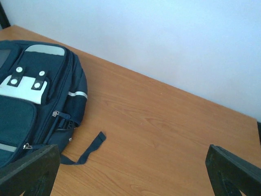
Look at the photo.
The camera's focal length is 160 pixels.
(1) To get my fingers lined up with the loose strap at 87,149, which way and how far do I move sideways?
[A] right: 114 millimeters
[B] left: 114 millimeters
Solution: B
(2) Could you estimate how far the loose strap at 87,149 is from the camera?
[A] 240 millimeters
[B] 1135 millimeters
[C] 676 millimeters
[D] 403 millimeters
Solution: D
(3) If we only count the gripper's forward direction, how far is the bag at 32,102 from the fingertips?
[A] 353 millimeters
[B] 250 millimeters
[C] 499 millimeters
Solution: B
(4) How far to the side of the end effector does the bag at 32,102 lie?
[A] left: 232 millimeters
[B] right: 232 millimeters
Solution: A
